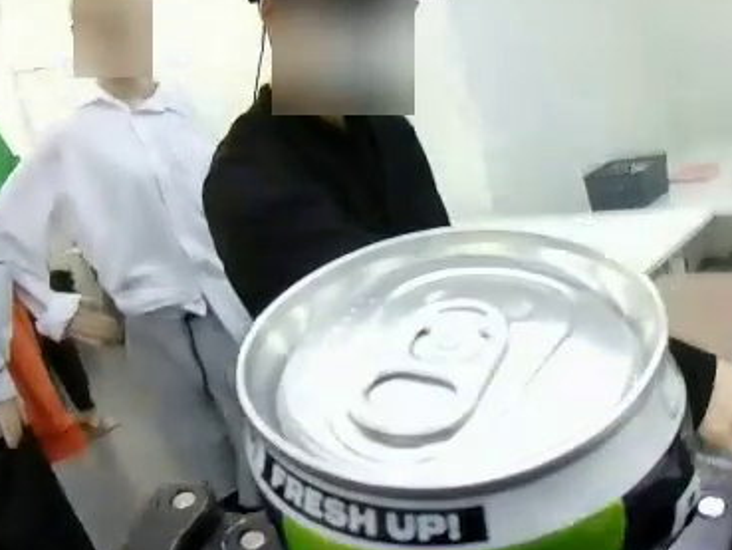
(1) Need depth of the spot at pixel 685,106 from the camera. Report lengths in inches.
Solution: 133.1 in.
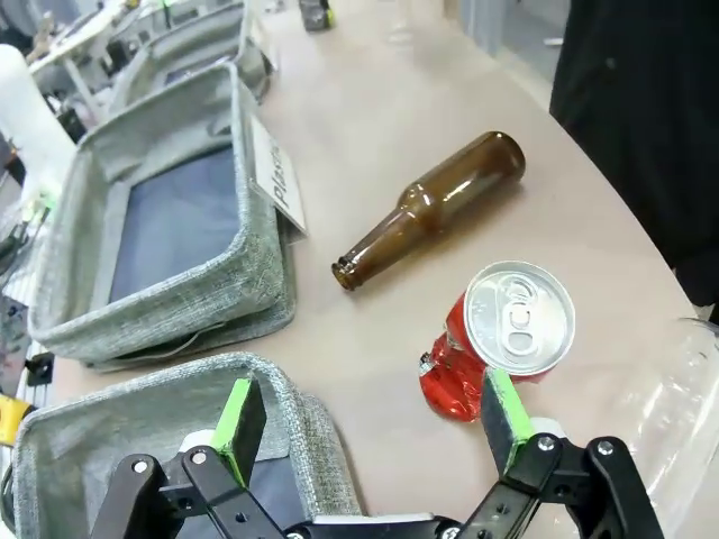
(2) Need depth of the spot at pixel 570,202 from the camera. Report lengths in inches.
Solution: 13.5 in.
